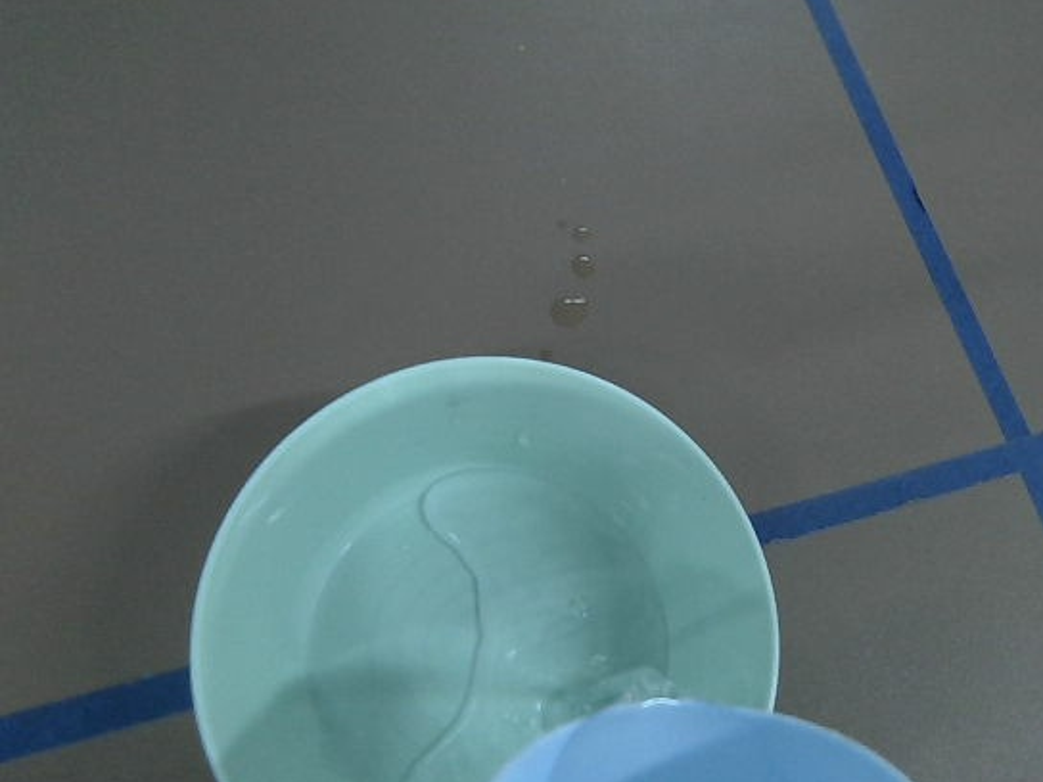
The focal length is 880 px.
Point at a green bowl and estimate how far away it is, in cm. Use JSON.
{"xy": [487, 551], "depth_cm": 22.7}
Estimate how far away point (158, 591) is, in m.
0.21
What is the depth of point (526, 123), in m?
0.28
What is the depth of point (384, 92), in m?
0.27
